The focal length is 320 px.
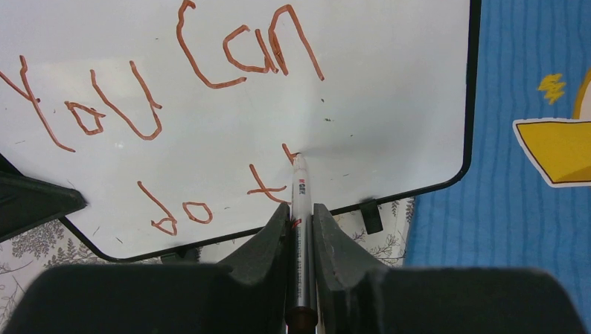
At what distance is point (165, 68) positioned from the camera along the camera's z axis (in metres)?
0.18

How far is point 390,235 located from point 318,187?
0.08 metres

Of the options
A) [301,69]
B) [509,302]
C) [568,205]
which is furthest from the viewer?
[568,205]

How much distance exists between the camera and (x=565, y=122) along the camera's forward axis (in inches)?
10.10

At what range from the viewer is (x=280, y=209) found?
13.4 centimetres

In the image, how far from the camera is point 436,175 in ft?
0.73

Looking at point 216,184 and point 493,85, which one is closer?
point 216,184

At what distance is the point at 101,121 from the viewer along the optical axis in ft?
0.64

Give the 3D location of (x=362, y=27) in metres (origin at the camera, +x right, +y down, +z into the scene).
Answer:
(0.035, -0.073, 0.168)

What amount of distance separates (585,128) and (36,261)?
0.50 meters

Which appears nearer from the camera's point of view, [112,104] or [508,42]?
[112,104]

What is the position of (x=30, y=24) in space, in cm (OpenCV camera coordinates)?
(-13.2, -7.1, 16.4)

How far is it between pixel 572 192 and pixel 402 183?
138 millimetres

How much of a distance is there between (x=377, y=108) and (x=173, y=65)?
0.12 metres

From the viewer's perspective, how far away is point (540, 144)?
254 mm

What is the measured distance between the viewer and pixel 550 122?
0.847ft

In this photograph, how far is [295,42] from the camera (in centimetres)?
17.2

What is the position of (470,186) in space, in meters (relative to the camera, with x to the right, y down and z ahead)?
(0.140, 0.016, 0.252)

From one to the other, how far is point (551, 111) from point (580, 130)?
0.03 metres

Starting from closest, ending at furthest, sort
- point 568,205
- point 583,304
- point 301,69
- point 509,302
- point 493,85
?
point 509,302 < point 301,69 < point 583,304 < point 568,205 < point 493,85

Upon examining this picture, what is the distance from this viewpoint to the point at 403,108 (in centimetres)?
19.3

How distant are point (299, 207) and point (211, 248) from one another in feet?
0.54

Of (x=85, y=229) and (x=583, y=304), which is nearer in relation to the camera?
(x=583, y=304)
